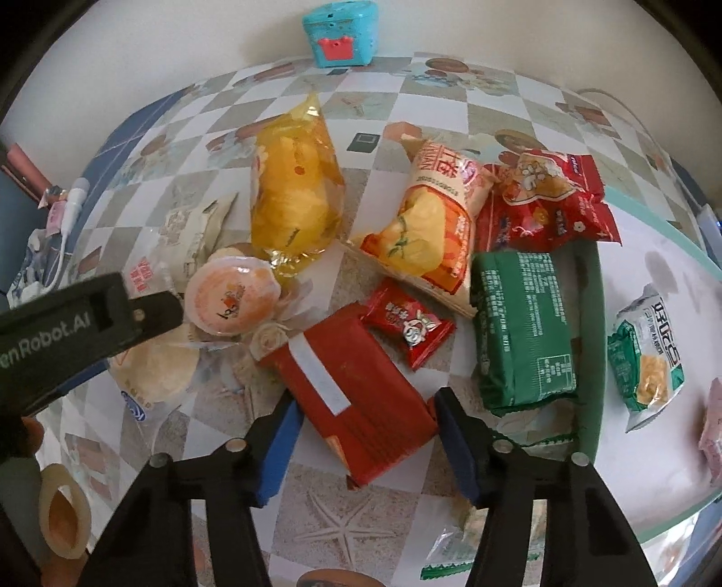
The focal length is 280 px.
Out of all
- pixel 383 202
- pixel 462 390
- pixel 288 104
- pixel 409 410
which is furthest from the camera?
pixel 288 104

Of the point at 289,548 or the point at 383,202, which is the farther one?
the point at 383,202

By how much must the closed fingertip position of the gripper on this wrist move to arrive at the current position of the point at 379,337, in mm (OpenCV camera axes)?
(5, -28, 4)

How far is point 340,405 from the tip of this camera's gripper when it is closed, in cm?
2.9

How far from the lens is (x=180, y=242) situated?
0.474ft

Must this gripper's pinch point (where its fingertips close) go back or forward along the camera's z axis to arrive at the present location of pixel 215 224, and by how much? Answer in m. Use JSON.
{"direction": "forward", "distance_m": 0.029}

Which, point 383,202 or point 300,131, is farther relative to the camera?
point 383,202

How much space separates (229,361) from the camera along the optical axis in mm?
138

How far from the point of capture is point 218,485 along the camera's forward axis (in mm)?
57

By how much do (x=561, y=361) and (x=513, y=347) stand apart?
0.026 m

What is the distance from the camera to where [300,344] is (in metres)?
0.112

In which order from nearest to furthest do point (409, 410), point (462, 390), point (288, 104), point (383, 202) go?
point (409, 410) < point (462, 390) < point (383, 202) < point (288, 104)

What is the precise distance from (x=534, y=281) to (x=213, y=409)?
17.6cm

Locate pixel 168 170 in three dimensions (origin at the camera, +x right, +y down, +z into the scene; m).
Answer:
(-0.203, -0.153, 0.202)

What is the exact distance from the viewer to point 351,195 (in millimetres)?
162

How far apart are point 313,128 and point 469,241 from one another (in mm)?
110

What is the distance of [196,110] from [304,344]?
378mm

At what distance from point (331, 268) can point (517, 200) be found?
10.9cm

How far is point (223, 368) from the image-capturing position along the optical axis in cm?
13.7

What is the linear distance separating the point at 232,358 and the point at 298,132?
132 mm

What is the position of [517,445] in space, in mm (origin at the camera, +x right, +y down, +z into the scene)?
(48, 40, 73)

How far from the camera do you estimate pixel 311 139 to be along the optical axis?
0.131 m

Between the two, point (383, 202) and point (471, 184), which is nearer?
point (471, 184)

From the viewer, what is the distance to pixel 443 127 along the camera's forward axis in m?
0.179

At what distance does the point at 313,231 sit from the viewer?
0.125 meters

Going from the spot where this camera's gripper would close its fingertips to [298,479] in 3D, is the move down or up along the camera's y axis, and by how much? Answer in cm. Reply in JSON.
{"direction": "down", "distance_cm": 4.2}

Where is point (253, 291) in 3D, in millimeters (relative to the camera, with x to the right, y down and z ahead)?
(-55, -13, 127)
